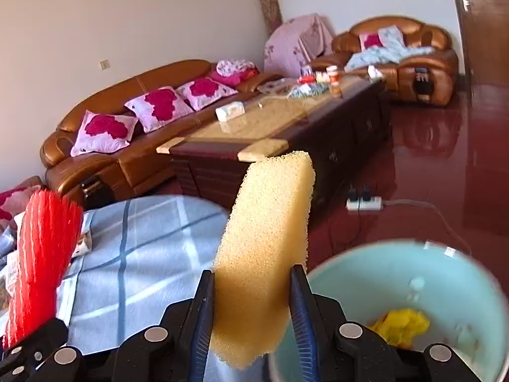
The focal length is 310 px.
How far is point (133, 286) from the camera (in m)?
0.351
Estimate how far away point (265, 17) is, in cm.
387.3
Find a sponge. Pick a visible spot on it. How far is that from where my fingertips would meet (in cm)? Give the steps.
Where the fingertips would meet: pixel (251, 284), depth ~ 12.9 cm
Sponge: pixel (265, 257), depth ~ 11.1 cm
Ahead = object depth - fingertip depth = 11.1 - 12.9 = -1.8 cm
Right of the fingertips ~ 0.5 cm
Down from the fingertips ~ -1.6 cm
Straight-line distance = sqrt(ahead**2 + right**2 + down**2) = sqrt((-1.8)**2 + 0.5**2 + (-1.6)**2) = 2.5 cm
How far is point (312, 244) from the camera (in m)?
1.244
